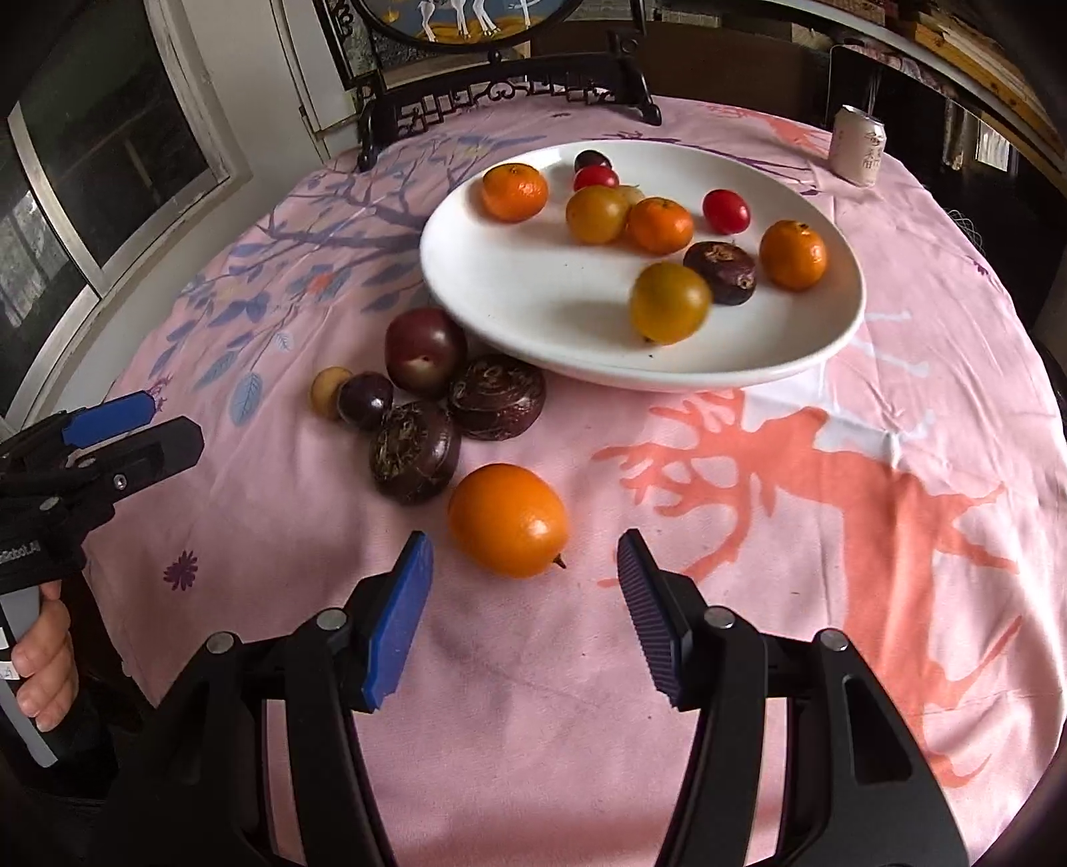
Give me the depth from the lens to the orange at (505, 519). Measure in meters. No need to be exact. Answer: About 0.12 meters
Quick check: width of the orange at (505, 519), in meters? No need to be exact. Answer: About 0.04 meters
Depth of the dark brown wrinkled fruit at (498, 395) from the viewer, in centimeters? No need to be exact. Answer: About 16 centimeters
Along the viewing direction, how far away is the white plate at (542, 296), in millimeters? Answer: About 207 millimeters
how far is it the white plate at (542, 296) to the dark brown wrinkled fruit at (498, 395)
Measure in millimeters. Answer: About 78 millimeters
